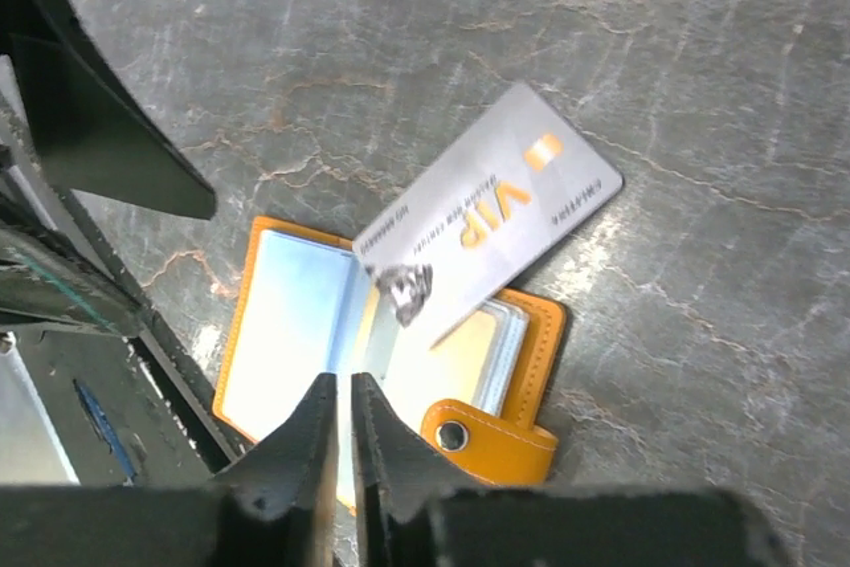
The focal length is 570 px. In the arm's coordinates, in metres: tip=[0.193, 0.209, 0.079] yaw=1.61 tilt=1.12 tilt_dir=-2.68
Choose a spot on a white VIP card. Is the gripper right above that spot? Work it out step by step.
White VIP card: pixel (522, 179)
Spot straight below the gripper: (464, 377)
Offset right in the picture: about 0.021 m
Offset up in the picture: about 0.066 m
Picture right, in the arm's axes = (cos(yaw), sin(yaw)) = (cos(1.61), sin(1.61)) = (-0.039, 0.999)
Picture up, in the arm's axes = (-sin(yaw), cos(yaw)) = (-0.999, -0.039)
Move = offset right * picture right + offset up * picture up = 0.021 * (-0.039, 0.999) + 0.066 * (-0.999, -0.039) = (-0.067, 0.018) m
Target = tip + move = (0.193, 0.209) + (-0.067, 0.018) = (0.126, 0.227) m
Length of the move = sqrt((-0.067)^2 + 0.018^2) = 0.069 m
Lined up (within 0.02 m)? 0.069 >= 0.02, so no
